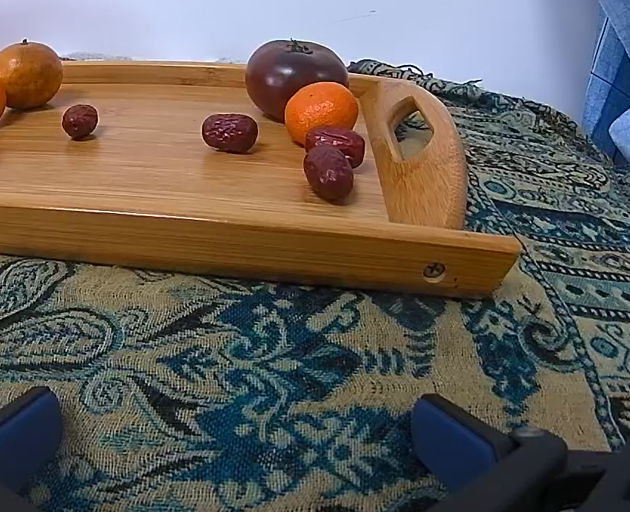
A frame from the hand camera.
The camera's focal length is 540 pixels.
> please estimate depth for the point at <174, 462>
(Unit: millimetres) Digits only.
135
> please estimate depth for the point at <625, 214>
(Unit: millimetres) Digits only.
321
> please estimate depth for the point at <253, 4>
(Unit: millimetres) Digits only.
605
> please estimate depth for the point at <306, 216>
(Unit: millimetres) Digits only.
190
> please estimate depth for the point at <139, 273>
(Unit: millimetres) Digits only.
195
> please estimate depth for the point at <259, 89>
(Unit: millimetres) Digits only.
324
